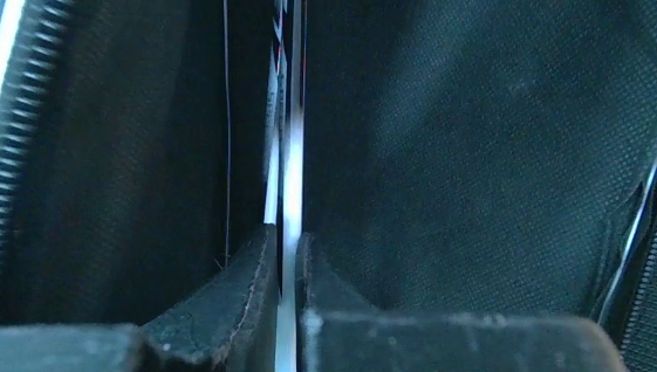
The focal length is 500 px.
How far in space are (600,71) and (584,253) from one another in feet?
0.179

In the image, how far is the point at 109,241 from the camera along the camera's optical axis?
0.098 metres

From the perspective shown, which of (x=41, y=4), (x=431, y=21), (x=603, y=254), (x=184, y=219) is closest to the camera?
(x=41, y=4)

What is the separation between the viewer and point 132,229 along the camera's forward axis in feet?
0.341

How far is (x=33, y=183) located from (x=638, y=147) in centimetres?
15.1

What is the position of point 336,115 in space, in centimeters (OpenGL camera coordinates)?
(0.3, 2.8, -19.9)

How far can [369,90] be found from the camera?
0.194 m

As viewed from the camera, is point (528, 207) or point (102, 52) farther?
point (528, 207)

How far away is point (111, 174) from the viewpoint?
0.095m

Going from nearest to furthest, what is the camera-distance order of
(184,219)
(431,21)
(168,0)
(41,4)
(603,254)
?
(41,4) → (168,0) → (184,219) → (603,254) → (431,21)

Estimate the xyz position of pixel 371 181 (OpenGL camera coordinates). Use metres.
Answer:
(0.017, 0.002, -0.197)

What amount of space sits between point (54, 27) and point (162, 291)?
0.066 meters

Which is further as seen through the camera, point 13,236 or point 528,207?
point 528,207

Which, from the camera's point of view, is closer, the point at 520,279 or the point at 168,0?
the point at 168,0

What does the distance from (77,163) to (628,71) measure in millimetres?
146

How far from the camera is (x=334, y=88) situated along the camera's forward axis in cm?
19.7

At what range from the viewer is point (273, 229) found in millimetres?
137

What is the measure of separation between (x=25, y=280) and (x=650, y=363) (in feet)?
0.514

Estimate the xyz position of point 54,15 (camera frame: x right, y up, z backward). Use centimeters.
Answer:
(-4.2, 2.6, -7.5)

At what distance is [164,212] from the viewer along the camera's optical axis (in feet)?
0.377

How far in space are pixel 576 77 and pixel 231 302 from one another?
0.415 feet

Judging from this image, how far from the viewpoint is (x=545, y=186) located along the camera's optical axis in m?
0.162

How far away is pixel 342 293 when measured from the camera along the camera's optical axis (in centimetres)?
9.3
